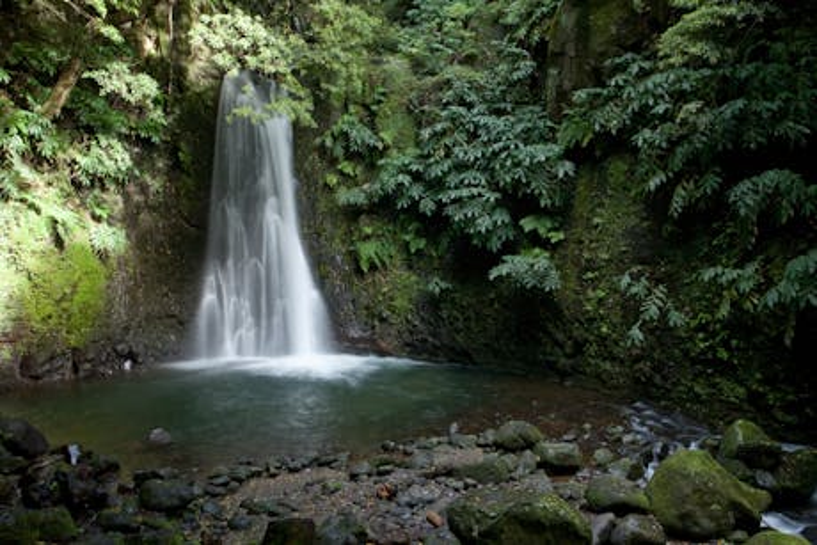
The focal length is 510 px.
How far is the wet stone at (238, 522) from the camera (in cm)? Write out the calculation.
Edges: (227, 522), (252, 522)
Actual size ≈ 17.5 cm
Apparent size = 252 − 227 = 25 px
Distance from the camera = focal length × actual size ÷ apparent size = 510 × 17.5 ÷ 25 = 357.0 cm
